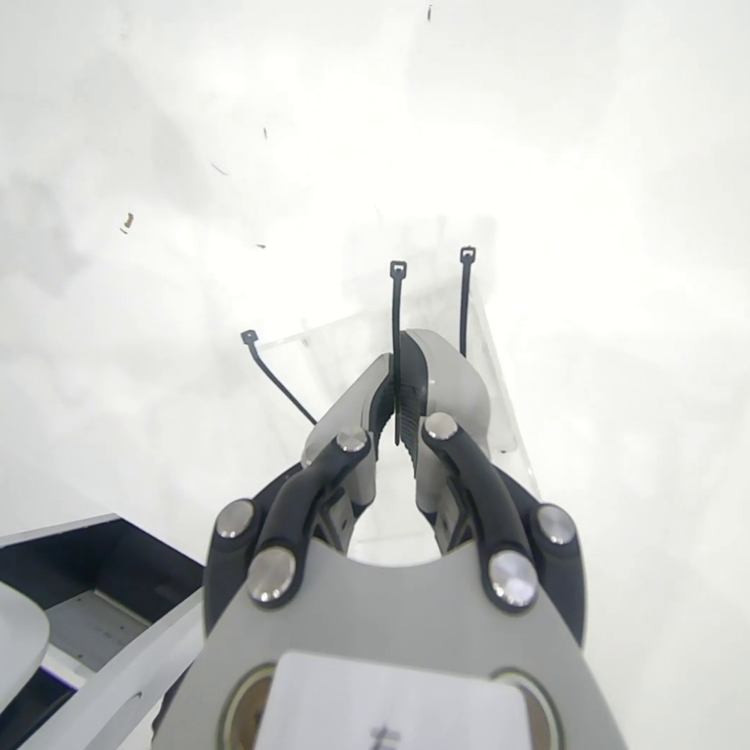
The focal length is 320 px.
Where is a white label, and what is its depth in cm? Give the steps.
Pixel: (325, 702)
Endpoints: (268, 700), (523, 700)
Size in pixels = 523 - 268 = 255 px
Real size ≈ 3.7 cm
Depth = focal length * real size / size in pixels = 320 * 3.7 / 255 = 4.6 cm
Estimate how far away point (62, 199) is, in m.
0.167
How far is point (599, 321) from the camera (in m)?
0.130
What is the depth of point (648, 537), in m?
0.149
